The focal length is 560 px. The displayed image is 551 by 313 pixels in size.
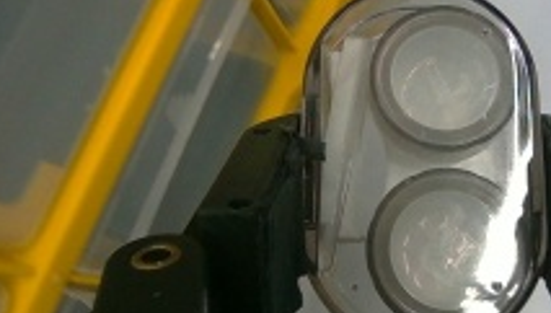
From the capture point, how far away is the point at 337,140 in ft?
0.279

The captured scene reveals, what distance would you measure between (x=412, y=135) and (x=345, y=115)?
0.036 feet

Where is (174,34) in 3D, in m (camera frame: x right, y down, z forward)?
(-0.031, -0.039, 0.185)

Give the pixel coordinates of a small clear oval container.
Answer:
(420,164)

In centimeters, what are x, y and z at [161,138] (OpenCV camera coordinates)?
(-3.6, -0.6, 19.0)

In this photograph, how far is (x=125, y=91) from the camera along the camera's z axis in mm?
177

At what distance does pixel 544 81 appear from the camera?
0.830 feet

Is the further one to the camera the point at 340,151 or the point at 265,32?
the point at 265,32

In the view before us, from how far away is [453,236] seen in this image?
0.078m

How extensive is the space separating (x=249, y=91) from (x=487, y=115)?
0.602ft

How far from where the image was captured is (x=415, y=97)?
0.274ft

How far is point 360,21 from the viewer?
9.0 cm

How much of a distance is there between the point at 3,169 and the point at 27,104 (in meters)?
0.018

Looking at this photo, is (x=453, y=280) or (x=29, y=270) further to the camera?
(x=29, y=270)

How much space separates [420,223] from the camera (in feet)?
0.259

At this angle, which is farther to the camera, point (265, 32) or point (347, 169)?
point (265, 32)

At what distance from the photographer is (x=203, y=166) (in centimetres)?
24.2

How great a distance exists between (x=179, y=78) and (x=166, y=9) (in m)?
0.023
